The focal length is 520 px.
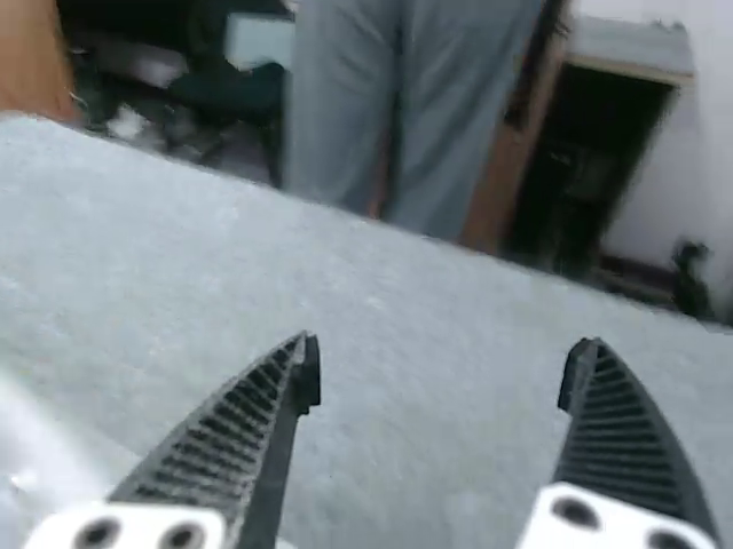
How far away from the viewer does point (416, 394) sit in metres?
0.325

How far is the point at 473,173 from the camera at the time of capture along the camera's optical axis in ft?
2.835

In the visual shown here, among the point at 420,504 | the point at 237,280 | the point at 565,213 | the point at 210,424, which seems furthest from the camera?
the point at 565,213

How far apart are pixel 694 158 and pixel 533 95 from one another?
613 mm

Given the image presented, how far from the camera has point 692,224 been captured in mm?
1495

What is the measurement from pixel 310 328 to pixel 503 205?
1.037 meters

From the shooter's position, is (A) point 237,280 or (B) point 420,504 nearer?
(B) point 420,504

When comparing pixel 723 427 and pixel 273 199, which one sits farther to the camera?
pixel 273 199

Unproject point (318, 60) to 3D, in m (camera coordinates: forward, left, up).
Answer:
(0.747, 0.058, 0.302)

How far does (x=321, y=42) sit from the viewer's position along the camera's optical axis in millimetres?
731

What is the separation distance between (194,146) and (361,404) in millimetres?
1694

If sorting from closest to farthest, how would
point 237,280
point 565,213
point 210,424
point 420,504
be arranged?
point 210,424 < point 420,504 < point 237,280 < point 565,213

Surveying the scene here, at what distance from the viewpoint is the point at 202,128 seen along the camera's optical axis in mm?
1939

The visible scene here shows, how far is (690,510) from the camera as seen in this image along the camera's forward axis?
7.6 centimetres

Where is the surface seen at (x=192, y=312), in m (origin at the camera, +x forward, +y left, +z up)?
(0.360, 0.115, -0.030)

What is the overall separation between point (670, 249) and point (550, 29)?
2.863 ft

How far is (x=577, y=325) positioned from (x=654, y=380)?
0.200ft

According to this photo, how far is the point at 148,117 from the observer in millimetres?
1961

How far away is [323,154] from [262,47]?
1.014 m

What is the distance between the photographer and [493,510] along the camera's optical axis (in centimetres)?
27.2

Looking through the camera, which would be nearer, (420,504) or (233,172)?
(420,504)

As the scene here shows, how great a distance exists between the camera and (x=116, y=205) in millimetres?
448

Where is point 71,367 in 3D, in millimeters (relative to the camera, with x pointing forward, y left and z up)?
(316, 174, -59)
